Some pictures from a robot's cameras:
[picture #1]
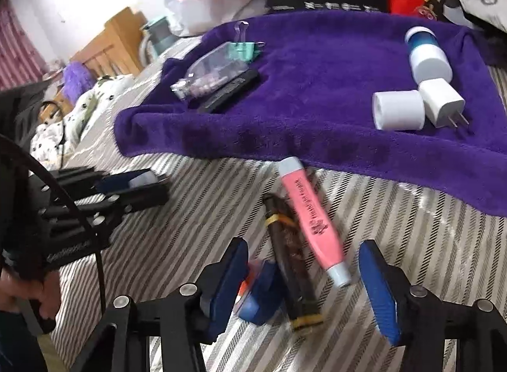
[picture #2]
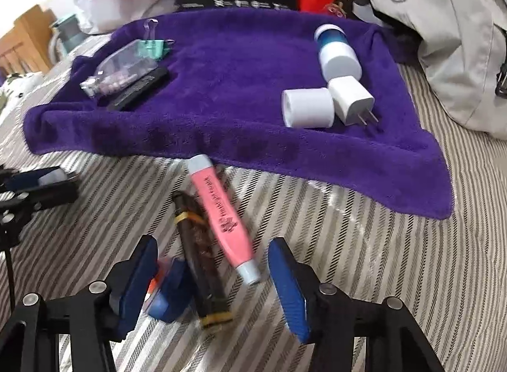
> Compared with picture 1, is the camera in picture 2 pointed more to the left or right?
right
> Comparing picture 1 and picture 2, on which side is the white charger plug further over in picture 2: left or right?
left
